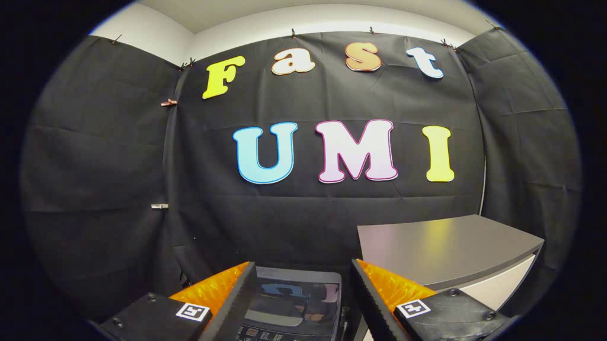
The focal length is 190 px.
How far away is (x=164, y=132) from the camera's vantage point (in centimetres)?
92.6

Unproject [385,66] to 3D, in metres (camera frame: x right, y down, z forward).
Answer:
(0.430, -0.655, 0.832)

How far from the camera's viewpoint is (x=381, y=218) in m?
0.784

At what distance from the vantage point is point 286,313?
1.121ft

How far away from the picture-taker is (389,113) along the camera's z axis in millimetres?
817

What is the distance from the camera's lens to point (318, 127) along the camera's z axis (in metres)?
0.861

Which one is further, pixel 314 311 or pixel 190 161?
pixel 190 161

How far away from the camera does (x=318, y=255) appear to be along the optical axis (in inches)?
31.75

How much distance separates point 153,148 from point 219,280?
3.658 feet

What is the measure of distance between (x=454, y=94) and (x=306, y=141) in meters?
0.871

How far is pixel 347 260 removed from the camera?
785mm

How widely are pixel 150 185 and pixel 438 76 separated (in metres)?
1.706

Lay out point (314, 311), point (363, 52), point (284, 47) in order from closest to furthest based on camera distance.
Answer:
point (314, 311) < point (363, 52) < point (284, 47)

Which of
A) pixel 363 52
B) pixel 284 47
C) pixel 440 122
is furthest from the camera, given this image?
pixel 284 47

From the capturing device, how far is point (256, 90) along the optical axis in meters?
0.921

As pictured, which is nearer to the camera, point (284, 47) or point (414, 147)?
point (414, 147)

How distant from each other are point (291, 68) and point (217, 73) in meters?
0.473

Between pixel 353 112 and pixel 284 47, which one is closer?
pixel 353 112

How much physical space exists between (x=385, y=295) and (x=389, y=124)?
0.876 meters

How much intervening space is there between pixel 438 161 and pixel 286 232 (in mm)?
811

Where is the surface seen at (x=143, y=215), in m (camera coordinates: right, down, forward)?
(-0.843, 0.247, 0.732)

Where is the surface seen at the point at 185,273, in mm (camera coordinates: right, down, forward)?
(-723, 695, 849)

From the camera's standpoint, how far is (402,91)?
2.656 ft
